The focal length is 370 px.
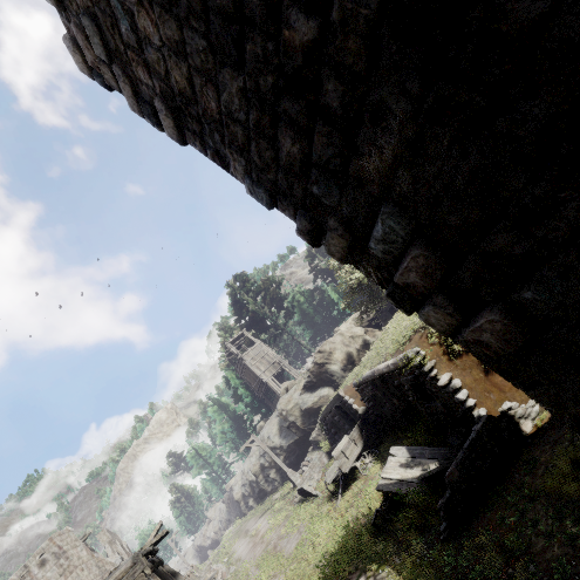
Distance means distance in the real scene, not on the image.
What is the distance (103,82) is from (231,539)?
38494 mm

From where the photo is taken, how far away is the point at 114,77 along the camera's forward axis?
17.0 feet

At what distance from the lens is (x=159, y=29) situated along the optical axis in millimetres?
3843

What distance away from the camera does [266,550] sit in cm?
1936

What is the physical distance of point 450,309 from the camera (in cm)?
353

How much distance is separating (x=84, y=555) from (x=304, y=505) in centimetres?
1786

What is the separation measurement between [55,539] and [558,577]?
30446 mm

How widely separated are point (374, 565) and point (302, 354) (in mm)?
61223

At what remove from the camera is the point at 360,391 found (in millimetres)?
17884

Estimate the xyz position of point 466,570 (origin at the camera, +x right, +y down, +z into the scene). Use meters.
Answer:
(3.32, 5.26, 6.94)

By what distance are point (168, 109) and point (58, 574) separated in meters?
31.6

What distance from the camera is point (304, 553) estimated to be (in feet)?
45.1

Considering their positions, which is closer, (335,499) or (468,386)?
(468,386)

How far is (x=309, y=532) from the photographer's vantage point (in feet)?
51.2

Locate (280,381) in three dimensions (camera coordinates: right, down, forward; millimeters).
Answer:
(-1046, 10497, 42486)

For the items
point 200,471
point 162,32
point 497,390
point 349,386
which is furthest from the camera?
point 200,471

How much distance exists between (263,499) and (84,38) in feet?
131

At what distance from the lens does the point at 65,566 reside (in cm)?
2421

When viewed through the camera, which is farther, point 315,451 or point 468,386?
point 315,451

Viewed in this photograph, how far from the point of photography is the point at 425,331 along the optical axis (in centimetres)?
1075

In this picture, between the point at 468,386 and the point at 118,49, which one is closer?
the point at 118,49

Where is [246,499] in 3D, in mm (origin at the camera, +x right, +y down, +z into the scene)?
(-4807, 23450, 41219)

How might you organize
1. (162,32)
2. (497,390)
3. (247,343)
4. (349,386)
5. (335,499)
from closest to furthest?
(162,32) < (497,390) < (335,499) < (349,386) < (247,343)
